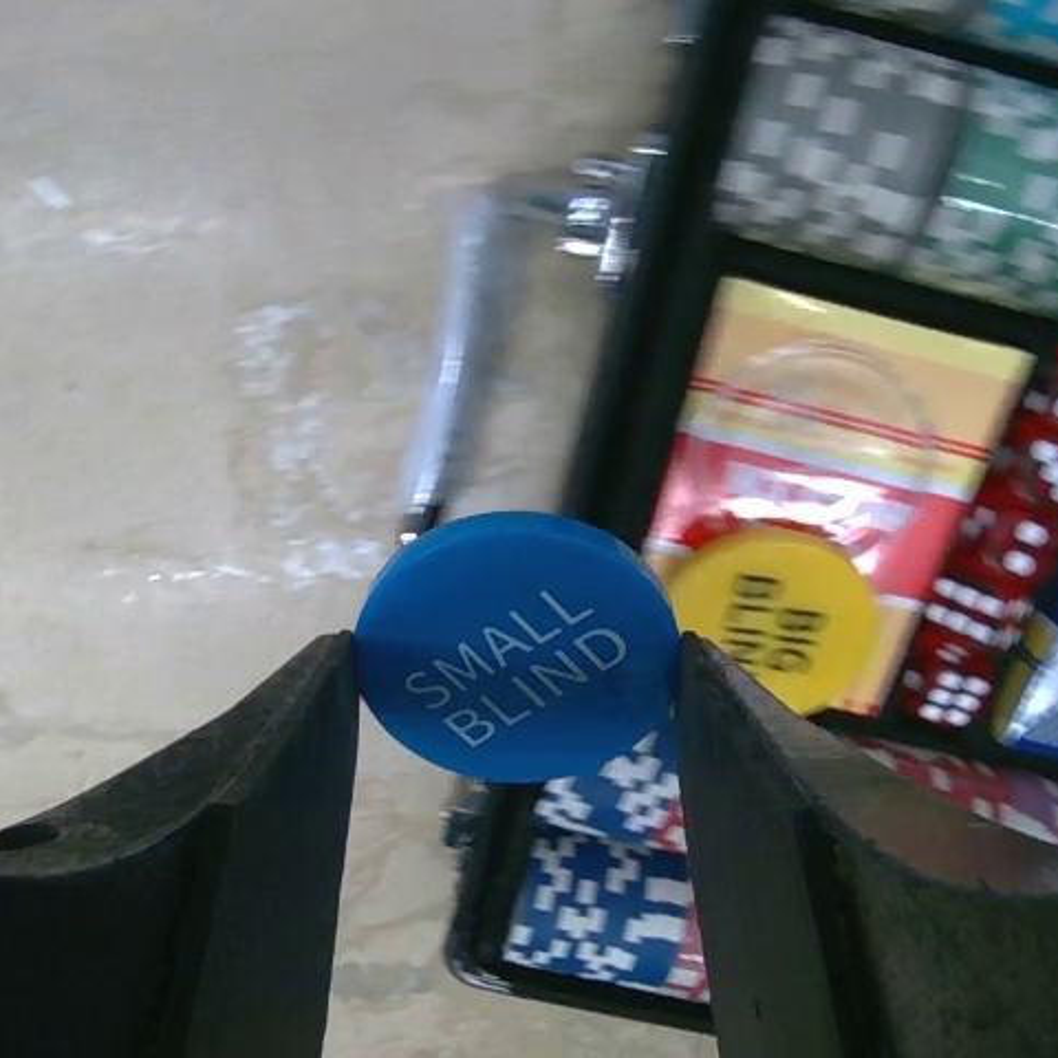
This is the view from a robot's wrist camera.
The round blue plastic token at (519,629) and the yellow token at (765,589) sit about 8.6 cm from each other.
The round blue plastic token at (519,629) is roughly 4.8 cm across.
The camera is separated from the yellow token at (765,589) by 20.7 cm.
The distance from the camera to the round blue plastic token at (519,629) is 13.9 cm.
